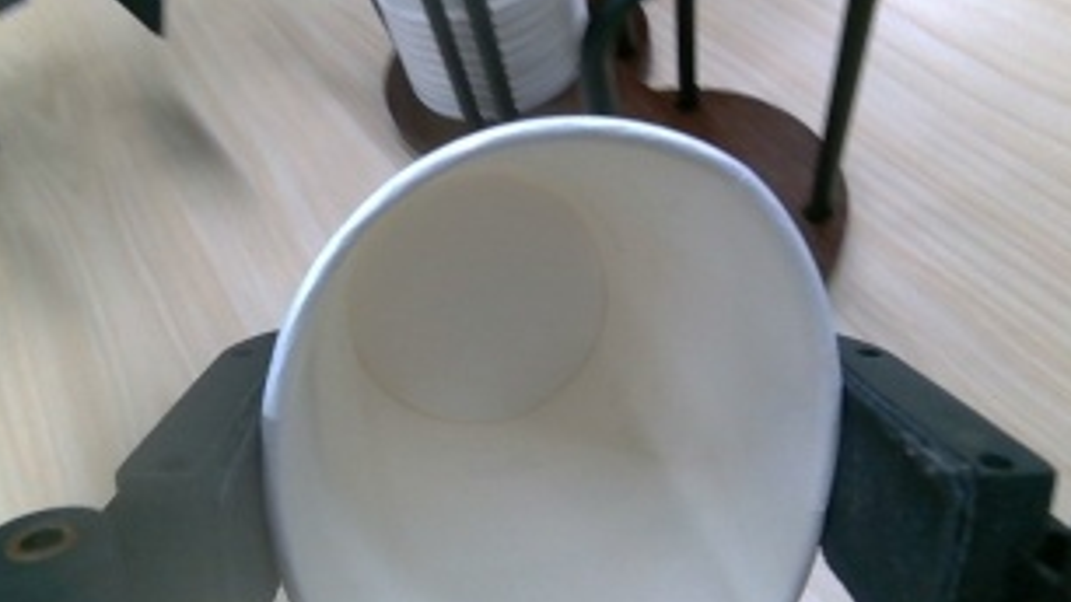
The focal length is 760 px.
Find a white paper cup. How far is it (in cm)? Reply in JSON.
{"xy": [551, 411], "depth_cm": 15.7}
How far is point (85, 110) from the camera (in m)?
0.381
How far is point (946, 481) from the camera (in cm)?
6.8
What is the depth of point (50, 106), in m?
0.391
